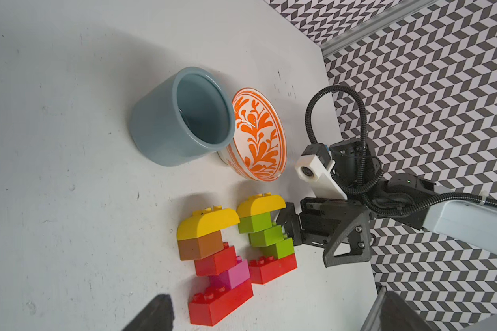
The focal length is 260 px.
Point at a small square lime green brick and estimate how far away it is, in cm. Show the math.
Pixel: (270, 235)
Endpoints: (250, 243), (282, 231)
Size in the image = √((282 − 250)² + (243 − 231)²) = 34 px
Real size ≈ 4.6 cm
Depth = focal length × real size / size in the image = 260 × 4.6 / 34 = 35.2 cm
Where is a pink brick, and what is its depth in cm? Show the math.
Pixel: (236, 275)
Endpoints: (218, 286), (248, 264)
Size in the image = √((248 − 218)² + (286 − 264)²) = 37 px
Real size ≈ 4.0 cm
Depth = focal length × real size / size in the image = 260 × 4.0 / 37 = 28.1 cm
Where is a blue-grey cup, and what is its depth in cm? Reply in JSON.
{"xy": [181, 125], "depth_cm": 22.5}
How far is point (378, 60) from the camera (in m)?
0.814
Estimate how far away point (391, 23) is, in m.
0.789
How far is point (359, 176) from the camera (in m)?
0.398
